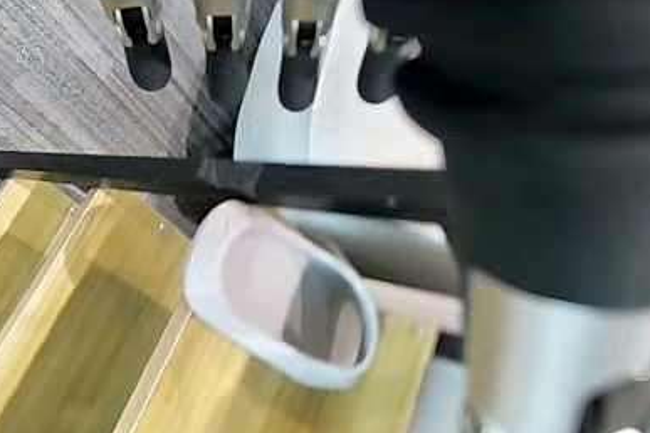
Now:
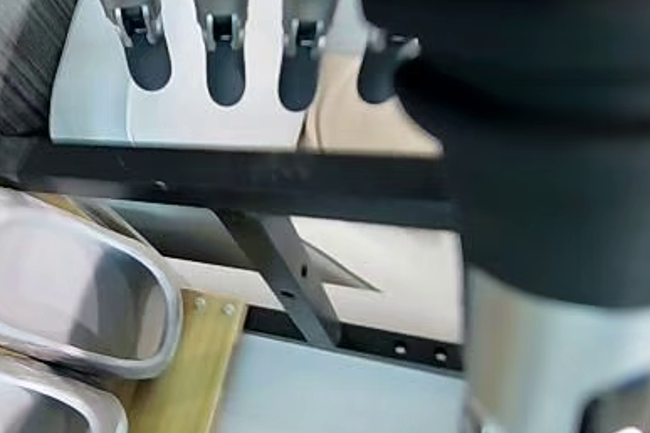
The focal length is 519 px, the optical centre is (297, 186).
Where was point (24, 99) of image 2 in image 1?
[209, 125]
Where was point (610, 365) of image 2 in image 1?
on the gripper
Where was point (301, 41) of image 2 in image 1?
on the gripper
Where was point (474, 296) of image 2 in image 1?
on the gripper
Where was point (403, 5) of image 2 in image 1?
on the gripper
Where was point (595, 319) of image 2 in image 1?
on the gripper
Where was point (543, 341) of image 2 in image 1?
on the gripper
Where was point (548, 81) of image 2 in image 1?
on the gripper
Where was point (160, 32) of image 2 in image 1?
on the gripper
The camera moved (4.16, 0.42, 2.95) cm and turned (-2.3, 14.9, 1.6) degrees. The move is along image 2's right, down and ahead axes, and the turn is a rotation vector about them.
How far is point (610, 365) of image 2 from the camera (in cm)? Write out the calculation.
Match in image 1: it moves with the camera, so can't triangulate
Depth by eye ≈ 7.6 cm
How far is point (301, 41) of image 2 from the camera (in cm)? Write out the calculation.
Match in image 1: it moves with the camera, so can't triangulate
Depth by eye ≈ 13.9 cm
